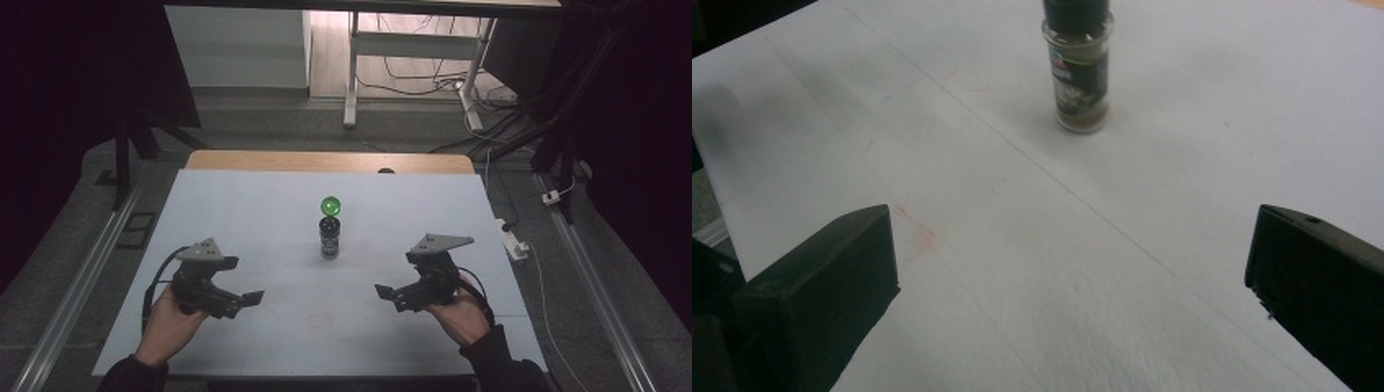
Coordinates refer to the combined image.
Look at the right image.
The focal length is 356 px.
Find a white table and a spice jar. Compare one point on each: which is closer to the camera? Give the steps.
White table: at (1197, 163), depth ≈ 23.8 cm
Spice jar: at (1081, 69), depth ≈ 21.6 cm
Depths: 21.6 < 23.8
Closer to the camera: spice jar
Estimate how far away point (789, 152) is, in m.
0.299
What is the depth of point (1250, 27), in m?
0.306
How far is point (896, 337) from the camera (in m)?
0.203
